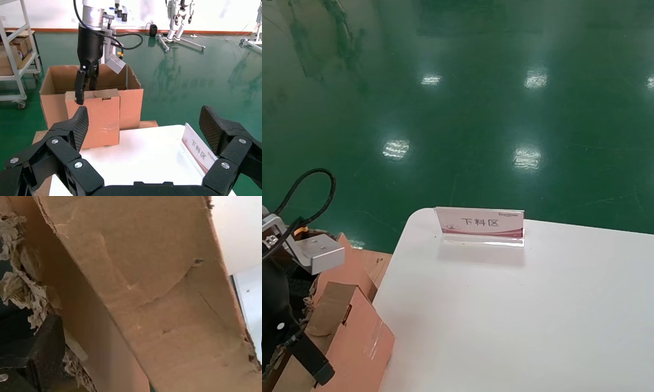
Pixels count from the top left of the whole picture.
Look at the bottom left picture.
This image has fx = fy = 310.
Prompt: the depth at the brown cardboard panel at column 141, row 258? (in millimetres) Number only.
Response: 118

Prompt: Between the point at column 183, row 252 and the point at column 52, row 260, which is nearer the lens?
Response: point at column 183, row 252

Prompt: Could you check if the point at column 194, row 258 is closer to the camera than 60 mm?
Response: No

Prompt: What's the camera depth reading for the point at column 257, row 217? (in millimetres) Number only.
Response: 366

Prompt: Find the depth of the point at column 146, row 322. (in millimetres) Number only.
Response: 132

